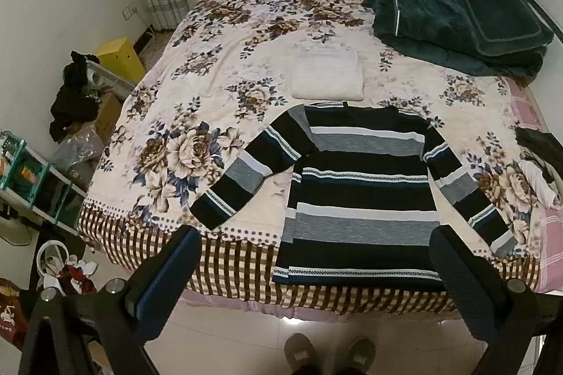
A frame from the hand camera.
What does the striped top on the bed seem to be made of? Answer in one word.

Fabric

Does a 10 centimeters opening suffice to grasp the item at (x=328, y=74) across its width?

no

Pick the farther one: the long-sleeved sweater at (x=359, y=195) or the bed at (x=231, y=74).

bed

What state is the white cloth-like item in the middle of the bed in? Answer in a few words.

Folded into a rectangle

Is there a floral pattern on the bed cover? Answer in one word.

Yes

